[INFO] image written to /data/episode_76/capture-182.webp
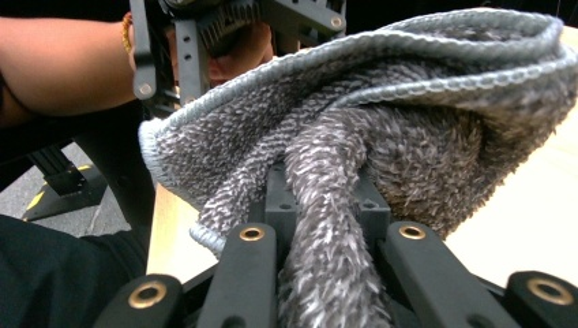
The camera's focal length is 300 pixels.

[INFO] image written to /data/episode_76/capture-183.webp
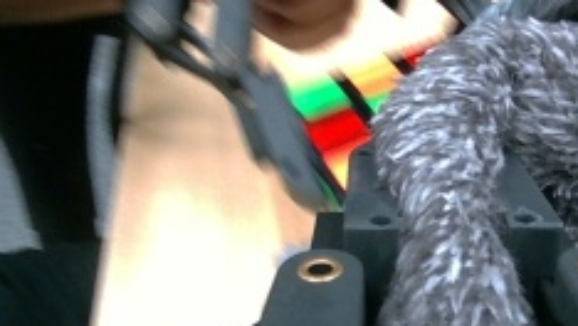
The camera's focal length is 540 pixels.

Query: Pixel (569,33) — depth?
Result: The scene depth at pixel (569,33) is 82 millimetres.
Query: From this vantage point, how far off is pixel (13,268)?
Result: From the viewpoint of this photo, pixel (13,268) is 345 millimetres away.
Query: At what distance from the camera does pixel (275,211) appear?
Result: From where the picture was taken, pixel (275,211) is about 286 millimetres away.
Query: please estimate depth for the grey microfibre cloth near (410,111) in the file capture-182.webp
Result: By my estimate, the grey microfibre cloth near (410,111) in the file capture-182.webp is 89 millimetres from the camera.
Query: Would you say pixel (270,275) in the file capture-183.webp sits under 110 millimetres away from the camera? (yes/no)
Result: no
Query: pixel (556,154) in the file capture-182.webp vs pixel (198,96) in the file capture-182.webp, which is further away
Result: Checking pixel (556,154) in the file capture-182.webp against pixel (198,96) in the file capture-182.webp, the farther from the camera turns out to be pixel (556,154) in the file capture-182.webp.
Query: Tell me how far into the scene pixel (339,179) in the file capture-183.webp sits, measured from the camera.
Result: The camera is separated from pixel (339,179) in the file capture-183.webp by 140 millimetres.
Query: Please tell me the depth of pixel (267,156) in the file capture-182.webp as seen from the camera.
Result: Measured from the camera, pixel (267,156) in the file capture-182.webp is 92 millimetres away.
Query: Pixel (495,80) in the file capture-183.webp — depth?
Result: In camera coordinates, pixel (495,80) in the file capture-183.webp has a depth of 81 millimetres.
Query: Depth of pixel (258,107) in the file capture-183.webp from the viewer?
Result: Along the camera's viewing axis, pixel (258,107) in the file capture-183.webp is 144 millimetres out.
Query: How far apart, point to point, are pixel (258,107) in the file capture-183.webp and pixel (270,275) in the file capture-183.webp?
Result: As the crow flies, pixel (258,107) in the file capture-183.webp to pixel (270,275) in the file capture-183.webp is 131 millimetres.
